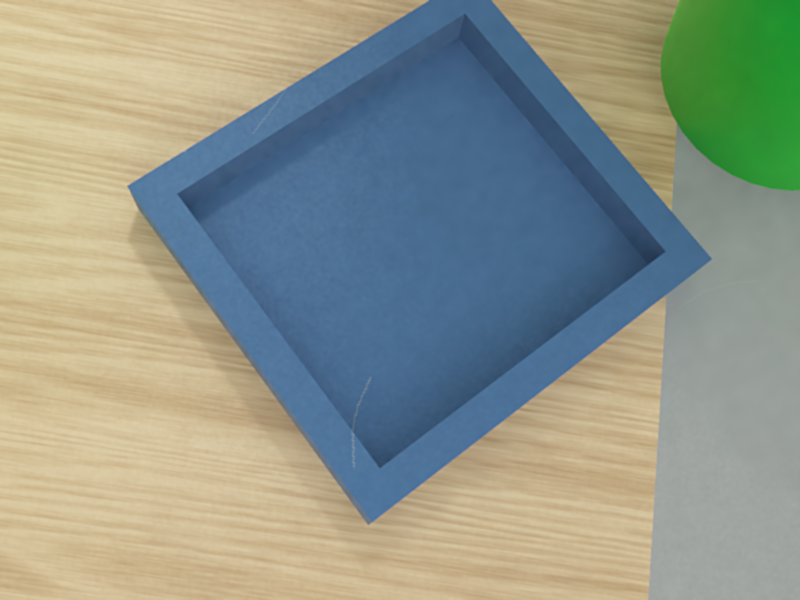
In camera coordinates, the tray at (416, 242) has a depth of 0.221 meters.
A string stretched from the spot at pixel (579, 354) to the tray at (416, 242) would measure 0.047 meters.
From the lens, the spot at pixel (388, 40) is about 0.223 meters away.
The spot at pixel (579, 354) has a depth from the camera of 0.205 meters.
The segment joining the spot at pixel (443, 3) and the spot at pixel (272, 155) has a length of 0.057 meters.
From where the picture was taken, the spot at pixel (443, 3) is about 0.227 meters away.
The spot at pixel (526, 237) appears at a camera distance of 0.224 meters.
